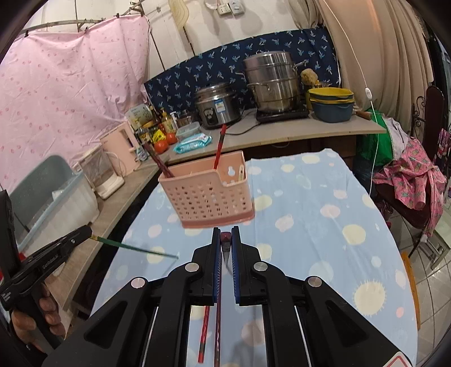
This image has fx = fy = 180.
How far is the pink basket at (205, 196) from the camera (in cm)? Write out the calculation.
True size ≈ 17.9 cm
Opposite edges: (170, 201), (248, 184)
Apparent size = √((248 - 170)² + (201 - 184)²) = 80 px
Distance from the camera = focal length · true size / apparent size = 180 · 17.9 / 80 = 40.3 cm
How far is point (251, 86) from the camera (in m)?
0.789
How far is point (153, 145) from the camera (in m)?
1.007
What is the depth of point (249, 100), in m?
1.151
